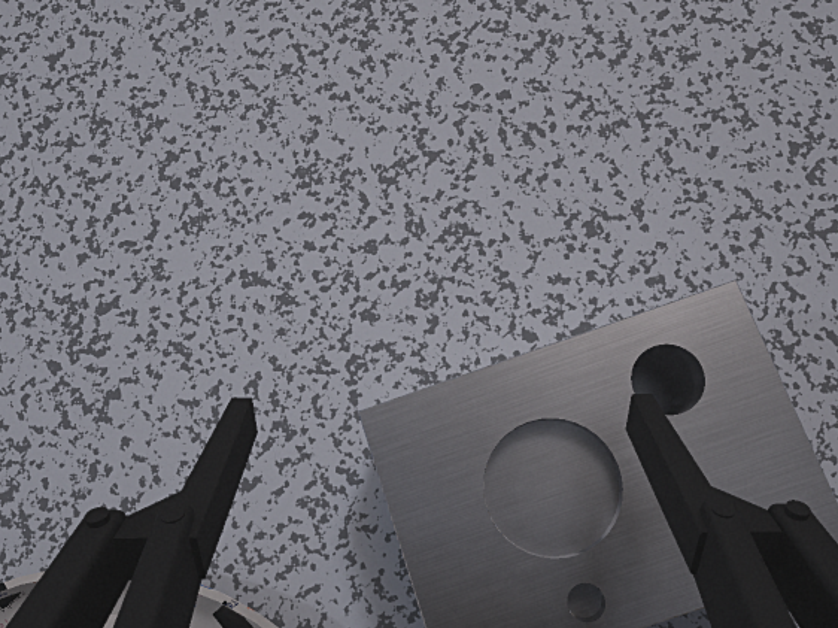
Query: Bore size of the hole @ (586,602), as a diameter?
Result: 11 millimeters.
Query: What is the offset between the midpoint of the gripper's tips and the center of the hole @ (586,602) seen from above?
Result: 67 millimeters.
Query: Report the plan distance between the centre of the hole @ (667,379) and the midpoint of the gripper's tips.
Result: 70 millimeters.
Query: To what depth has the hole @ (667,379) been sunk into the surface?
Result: 41 millimeters.
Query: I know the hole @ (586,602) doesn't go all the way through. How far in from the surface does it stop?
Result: 7 millimeters.
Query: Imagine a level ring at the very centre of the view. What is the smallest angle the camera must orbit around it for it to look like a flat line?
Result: 74°.
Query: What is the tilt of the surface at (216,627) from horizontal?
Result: 21°.
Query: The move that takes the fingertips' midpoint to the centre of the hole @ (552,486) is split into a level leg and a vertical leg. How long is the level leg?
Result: 37 millimeters.
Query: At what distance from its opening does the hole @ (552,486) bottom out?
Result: 6 millimeters.
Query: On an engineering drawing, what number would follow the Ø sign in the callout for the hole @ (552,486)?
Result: 43 millimeters.
